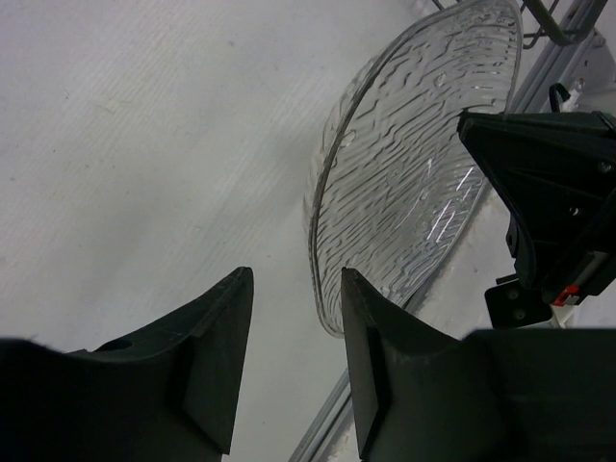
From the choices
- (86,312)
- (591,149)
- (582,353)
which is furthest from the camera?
(86,312)

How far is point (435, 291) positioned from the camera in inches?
16.44

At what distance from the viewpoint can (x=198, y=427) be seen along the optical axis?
75 millimetres

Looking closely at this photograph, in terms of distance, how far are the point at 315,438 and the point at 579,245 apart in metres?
0.311

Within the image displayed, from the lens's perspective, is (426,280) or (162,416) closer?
(162,416)

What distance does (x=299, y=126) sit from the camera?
31.8 centimetres

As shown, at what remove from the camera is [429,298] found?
41.7 centimetres

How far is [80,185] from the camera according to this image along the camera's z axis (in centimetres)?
25.8

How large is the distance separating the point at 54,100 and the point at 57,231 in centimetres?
8.7

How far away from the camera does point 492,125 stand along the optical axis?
0.193 m

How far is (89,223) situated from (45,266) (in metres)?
0.040

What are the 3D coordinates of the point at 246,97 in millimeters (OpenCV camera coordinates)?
(-50, -109, 295)

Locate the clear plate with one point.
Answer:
[415, 165]

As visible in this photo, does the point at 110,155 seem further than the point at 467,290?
No

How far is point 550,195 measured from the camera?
0.669ft

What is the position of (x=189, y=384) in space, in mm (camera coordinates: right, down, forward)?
(-22, 27, 69)

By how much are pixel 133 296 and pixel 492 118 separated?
27.1cm

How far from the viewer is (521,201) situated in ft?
0.694
